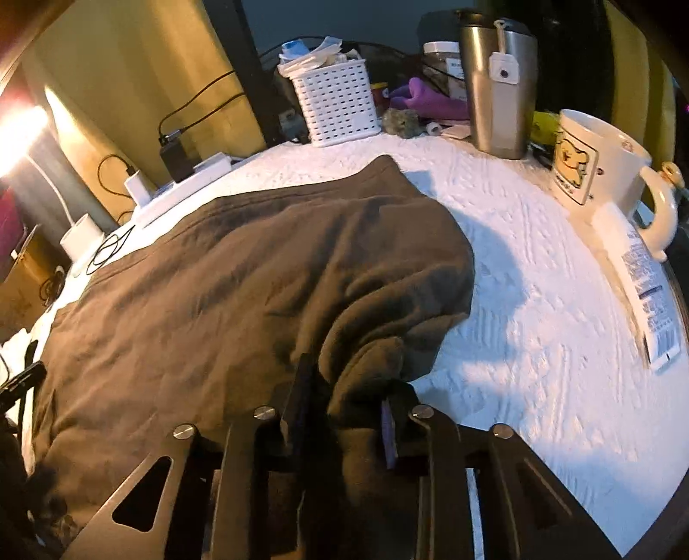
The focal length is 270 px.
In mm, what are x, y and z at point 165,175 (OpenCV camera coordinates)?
(-312, -212, 355)

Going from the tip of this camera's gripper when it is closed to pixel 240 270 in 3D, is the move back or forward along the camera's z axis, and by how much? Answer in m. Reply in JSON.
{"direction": "forward", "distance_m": 0.047}

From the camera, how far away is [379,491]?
0.269ft

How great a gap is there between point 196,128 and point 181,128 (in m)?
0.03

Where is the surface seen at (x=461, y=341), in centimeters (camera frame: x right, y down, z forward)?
(6.0, 2.3, 12.4)

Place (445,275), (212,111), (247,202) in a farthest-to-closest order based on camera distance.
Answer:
(212,111)
(247,202)
(445,275)

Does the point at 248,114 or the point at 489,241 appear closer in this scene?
the point at 489,241

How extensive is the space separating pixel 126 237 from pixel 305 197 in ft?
1.13

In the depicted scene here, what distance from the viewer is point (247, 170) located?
13.50 inches

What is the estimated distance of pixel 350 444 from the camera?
3.84 inches

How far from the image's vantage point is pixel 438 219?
159 millimetres

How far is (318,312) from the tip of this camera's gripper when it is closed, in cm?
3.3

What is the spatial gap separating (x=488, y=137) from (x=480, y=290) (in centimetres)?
19.0

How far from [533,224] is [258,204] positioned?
22.8 centimetres

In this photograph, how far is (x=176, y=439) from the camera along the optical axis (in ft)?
0.20

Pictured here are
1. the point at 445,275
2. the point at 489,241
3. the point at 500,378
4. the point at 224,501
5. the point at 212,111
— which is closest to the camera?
the point at 224,501

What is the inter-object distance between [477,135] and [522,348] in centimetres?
23.8

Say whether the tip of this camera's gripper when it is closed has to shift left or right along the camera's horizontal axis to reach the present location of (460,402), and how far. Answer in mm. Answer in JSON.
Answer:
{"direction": "right", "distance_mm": 53}

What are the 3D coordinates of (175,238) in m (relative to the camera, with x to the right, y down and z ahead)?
(-0.160, -0.055, 0.215)

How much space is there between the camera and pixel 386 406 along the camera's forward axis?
8.6 cm

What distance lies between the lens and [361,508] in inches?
3.12

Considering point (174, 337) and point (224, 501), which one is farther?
point (174, 337)

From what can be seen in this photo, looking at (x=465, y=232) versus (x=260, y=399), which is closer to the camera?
(x=260, y=399)

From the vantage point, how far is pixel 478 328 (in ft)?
0.41

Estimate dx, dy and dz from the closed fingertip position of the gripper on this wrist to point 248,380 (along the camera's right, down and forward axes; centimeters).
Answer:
(-5.1, 0.8, 0.0)

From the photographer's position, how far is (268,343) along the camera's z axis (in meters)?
0.14

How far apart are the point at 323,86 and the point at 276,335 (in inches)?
11.98
